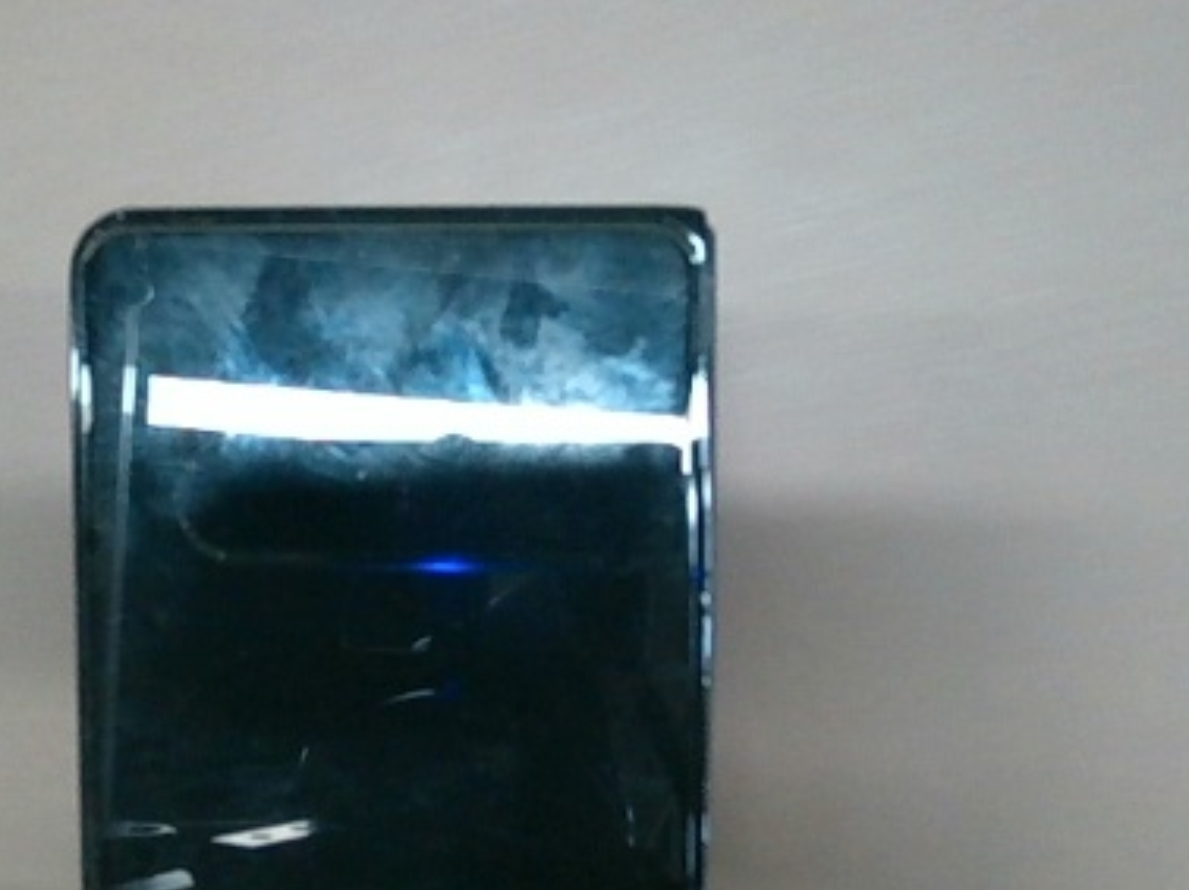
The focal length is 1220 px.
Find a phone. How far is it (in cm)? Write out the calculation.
Position in the image: (397, 501)
Edges: (83, 756), (706, 756)
Size in the image = 706 - 83 = 623 px
True size: about 7.0 cm
Depth = focal length * true size / size in the image = 1220 * 7.0 / 623 = 13.7 cm
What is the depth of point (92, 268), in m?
0.130
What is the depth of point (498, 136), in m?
0.174
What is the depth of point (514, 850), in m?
0.137
